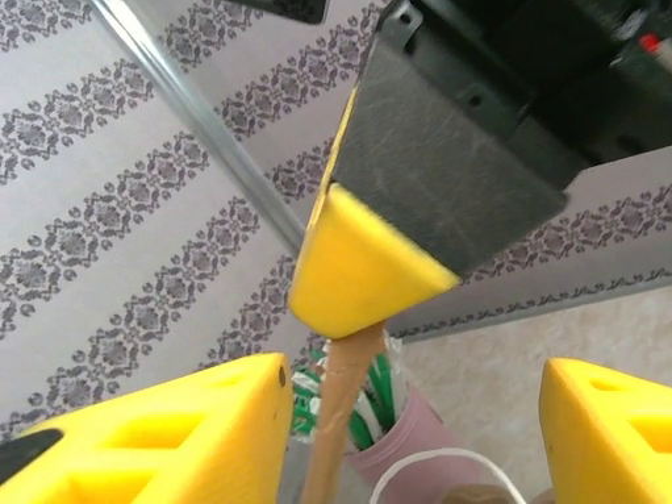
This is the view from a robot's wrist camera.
Query: Identify whether the thin brown paper stick located at <351, 353> is left or right of the gripper in the image.
Result: left
Query: Estimate the distance between the camera and the thin brown paper stick located at <351, 353>. Give it in millimeters. No need to be exact. Leave out the unit.
Result: 132
